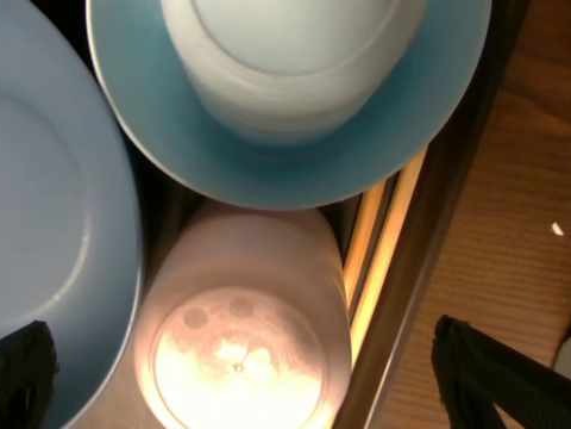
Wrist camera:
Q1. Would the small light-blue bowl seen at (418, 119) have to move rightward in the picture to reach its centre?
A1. no

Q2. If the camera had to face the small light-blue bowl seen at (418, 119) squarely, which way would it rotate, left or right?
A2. right

